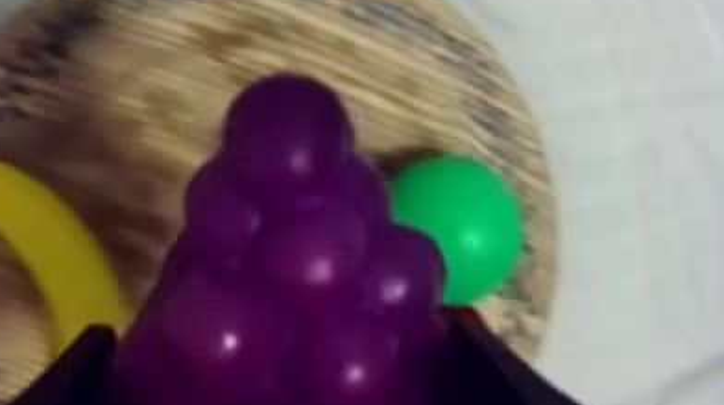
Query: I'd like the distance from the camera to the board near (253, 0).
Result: 32.7 centimetres
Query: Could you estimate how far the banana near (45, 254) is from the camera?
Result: 28.1 centimetres
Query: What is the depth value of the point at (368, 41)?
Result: 34.6 centimetres
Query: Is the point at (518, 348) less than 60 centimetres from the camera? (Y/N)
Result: Y
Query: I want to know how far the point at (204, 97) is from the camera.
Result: 33.1 centimetres
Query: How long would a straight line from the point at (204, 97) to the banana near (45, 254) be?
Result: 10.6 centimetres
